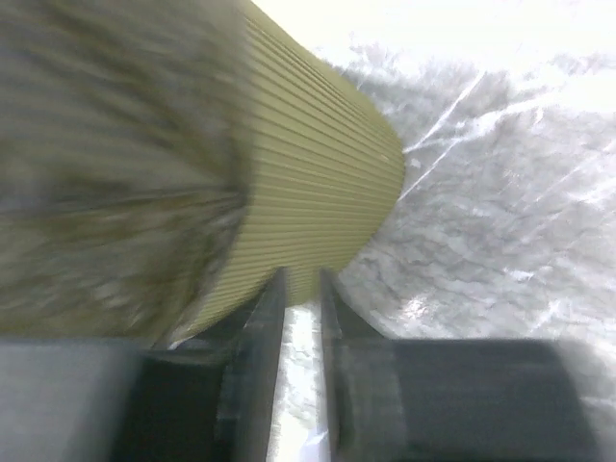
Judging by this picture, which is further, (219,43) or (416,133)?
(416,133)

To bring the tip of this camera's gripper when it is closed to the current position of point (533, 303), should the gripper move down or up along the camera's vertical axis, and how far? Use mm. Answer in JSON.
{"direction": "down", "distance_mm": 28}

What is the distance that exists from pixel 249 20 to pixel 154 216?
7.2 centimetres

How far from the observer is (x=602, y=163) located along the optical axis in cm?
21.8

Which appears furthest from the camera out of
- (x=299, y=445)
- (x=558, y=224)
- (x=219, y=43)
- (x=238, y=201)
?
(x=299, y=445)

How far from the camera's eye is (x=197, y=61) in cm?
10.5

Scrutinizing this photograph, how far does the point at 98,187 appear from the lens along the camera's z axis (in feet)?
0.308

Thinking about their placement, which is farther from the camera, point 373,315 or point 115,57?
point 373,315

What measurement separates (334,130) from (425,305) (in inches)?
6.07

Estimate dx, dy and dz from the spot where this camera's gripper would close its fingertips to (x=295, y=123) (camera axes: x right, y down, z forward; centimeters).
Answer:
(-0.3, -6.2, 0.6)

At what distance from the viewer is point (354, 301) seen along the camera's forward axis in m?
0.311

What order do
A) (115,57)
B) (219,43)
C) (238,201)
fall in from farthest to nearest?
(238,201)
(219,43)
(115,57)

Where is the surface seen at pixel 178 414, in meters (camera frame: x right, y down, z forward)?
(-0.016, 0.022, 0.044)

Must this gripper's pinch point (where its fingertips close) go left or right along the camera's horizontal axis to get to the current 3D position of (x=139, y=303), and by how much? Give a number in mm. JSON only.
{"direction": "left", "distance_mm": 57}

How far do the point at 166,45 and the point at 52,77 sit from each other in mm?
28

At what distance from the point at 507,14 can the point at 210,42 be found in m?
0.232

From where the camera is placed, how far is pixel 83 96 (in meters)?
0.085

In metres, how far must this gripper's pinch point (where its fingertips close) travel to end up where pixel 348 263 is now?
0.167

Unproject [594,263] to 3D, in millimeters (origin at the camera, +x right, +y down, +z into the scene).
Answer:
(163, 20, 218)

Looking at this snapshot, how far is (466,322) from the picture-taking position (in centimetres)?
25.8

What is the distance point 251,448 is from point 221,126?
0.087 m

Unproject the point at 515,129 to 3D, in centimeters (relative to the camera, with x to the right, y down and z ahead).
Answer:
(13.1, -6.5, 24.5)

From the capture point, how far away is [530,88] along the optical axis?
24.1 centimetres

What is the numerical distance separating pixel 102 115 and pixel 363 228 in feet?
0.664

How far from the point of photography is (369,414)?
0.031 m

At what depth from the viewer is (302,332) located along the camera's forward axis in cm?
34.1

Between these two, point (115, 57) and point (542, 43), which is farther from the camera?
point (542, 43)
